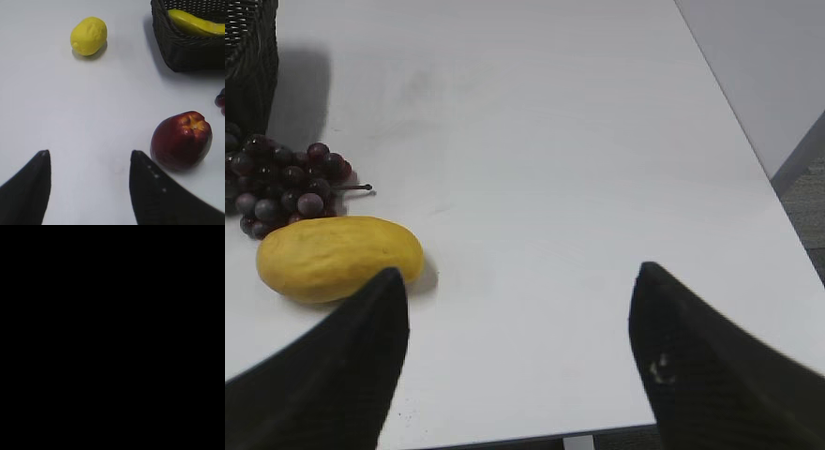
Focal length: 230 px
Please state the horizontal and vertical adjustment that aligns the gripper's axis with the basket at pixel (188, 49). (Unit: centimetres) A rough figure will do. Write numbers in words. Right by fifteen centimetres / up by three centimetres.
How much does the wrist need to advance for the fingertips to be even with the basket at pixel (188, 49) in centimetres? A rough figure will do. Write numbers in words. Twenty-six centimetres.
